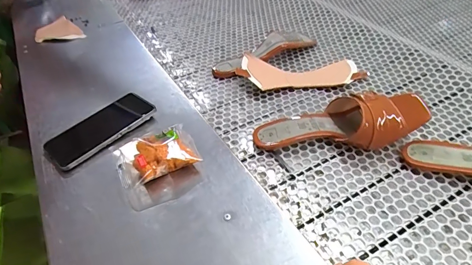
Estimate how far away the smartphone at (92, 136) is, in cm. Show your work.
Edges: (51, 160), (146, 100)
Physical size across the line of sight ≈ 17.1 cm
Size in pixels = sqrt((146 - 51)^2 + (160 - 100)^2) = 112 px
Focal length ≈ 330 px
Distance = focal length * physical size / size in pixels = 330 * 17.1 / 112 = 50.4 cm
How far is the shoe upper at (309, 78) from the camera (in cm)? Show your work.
Edges: (236, 73), (353, 79)
Physical size across the line of sight ≈ 21.6 cm
Size in pixels = sqrt((353 - 236)^2 + (79 - 73)^2) = 117 px
Distance = focal length * physical size / size in pixels = 330 * 21.6 / 117 = 60.9 cm
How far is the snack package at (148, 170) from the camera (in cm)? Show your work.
Edges: (121, 185), (200, 154)
Physical size across the line of sight ≈ 11.2 cm
Size in pixels = sqrt((200 - 121)^2 + (185 - 154)^2) = 85 px
Distance = focal length * physical size / size in pixels = 330 * 11.2 / 85 = 43.5 cm
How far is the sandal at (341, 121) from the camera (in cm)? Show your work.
Edges: (257, 126), (420, 126)
Physical size across the line of sight ≈ 23.9 cm
Size in pixels = 420 - 257 = 163 px
Distance = focal length * physical size / size in pixels = 330 * 23.9 / 163 = 48.4 cm
